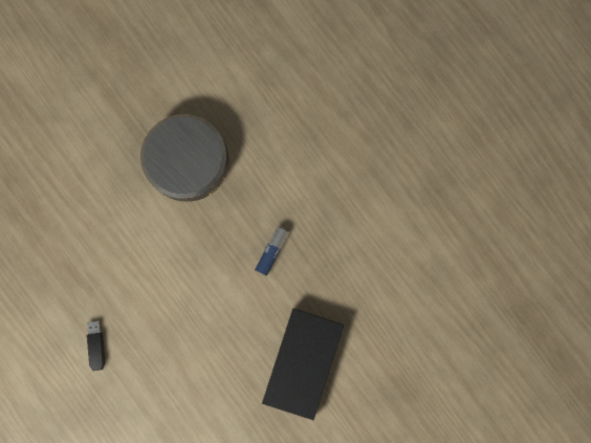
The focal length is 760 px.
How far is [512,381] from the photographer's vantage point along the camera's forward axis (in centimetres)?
76.8

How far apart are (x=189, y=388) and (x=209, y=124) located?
0.873 feet

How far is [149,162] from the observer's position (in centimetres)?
76.1

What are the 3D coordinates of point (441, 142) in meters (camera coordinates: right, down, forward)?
(0.153, -0.082, 0.794)

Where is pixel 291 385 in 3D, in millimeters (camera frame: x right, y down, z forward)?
(-4, 162, 748)

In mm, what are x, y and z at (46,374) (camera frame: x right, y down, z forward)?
(-250, 154, 777)

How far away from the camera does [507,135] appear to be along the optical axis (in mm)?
794

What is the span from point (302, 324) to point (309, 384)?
0.196 feet

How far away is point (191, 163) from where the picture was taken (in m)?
0.760

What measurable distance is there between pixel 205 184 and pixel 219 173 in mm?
18

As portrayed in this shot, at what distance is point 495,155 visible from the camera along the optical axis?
2.599 feet

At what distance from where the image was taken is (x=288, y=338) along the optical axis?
75.3 cm

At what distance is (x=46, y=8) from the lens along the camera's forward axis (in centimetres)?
81.5

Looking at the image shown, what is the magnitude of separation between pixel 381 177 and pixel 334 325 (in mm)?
161

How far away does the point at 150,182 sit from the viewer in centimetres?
76.3

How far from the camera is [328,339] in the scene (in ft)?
2.468
